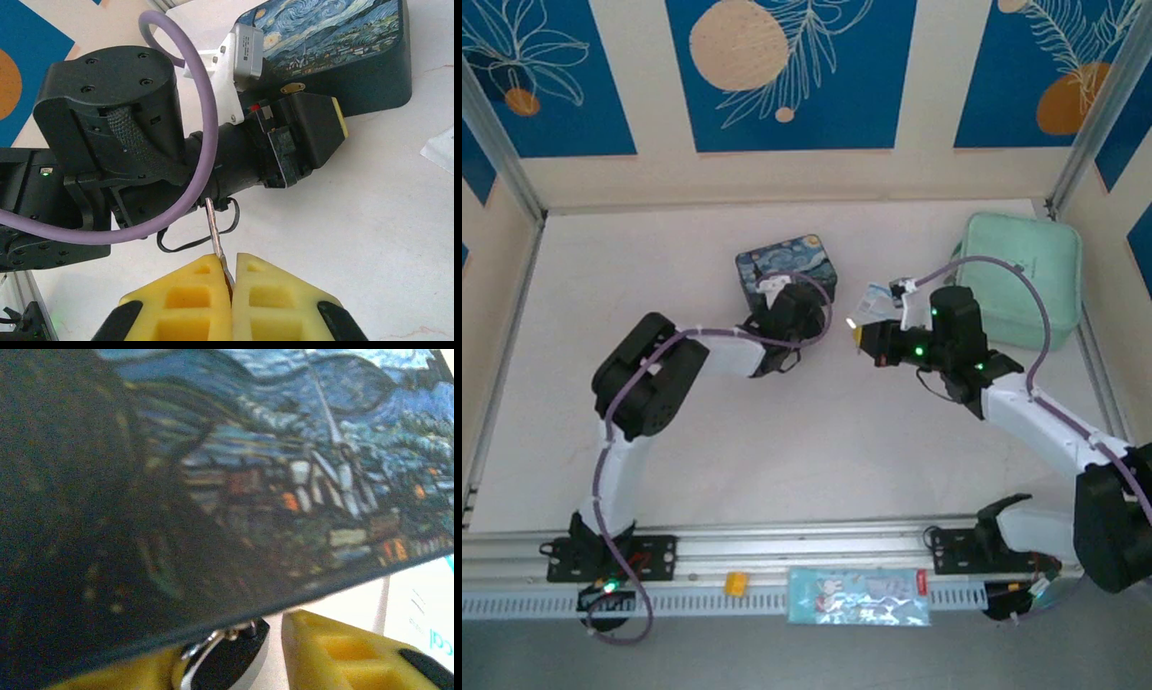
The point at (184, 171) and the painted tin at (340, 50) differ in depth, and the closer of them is the point at (184, 171).
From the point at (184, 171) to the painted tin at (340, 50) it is 161 mm.
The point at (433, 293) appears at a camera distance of 183 mm.
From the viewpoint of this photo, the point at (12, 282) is 618 mm away.
